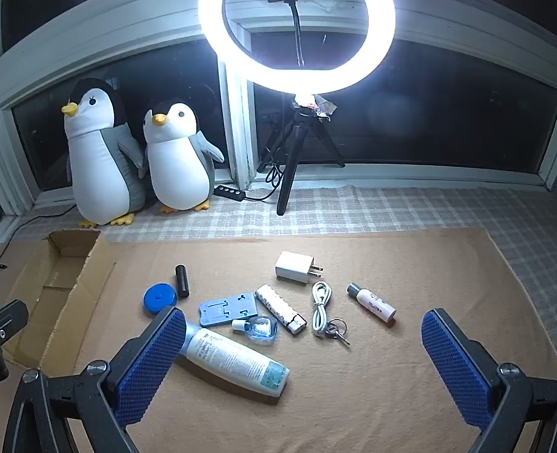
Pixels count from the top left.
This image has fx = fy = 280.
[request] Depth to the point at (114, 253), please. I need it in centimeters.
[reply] About 45.0 centimeters
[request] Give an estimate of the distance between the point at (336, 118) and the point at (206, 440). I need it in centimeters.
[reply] About 58.3 centimeters
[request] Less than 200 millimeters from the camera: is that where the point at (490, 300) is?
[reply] Nope
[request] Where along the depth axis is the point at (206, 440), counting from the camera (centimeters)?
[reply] About 22.7 centimeters
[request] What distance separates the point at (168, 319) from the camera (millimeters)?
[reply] About 99 millimeters
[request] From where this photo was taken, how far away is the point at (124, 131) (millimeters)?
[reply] About 469 millimeters
